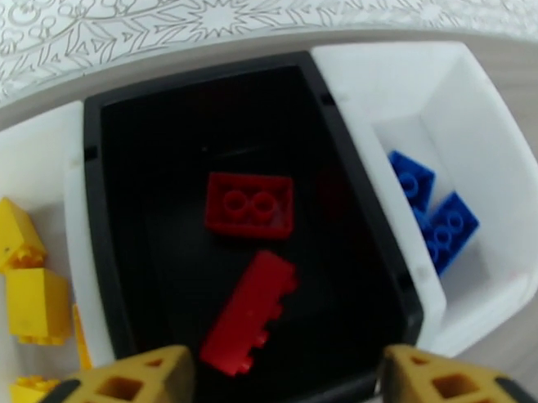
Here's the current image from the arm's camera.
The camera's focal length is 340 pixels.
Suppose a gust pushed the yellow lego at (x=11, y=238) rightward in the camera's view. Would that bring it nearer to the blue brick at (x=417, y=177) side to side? yes
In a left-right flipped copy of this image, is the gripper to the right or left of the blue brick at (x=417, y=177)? right
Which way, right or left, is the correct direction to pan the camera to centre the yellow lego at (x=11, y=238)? left
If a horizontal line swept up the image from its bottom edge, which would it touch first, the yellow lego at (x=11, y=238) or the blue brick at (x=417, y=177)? the yellow lego
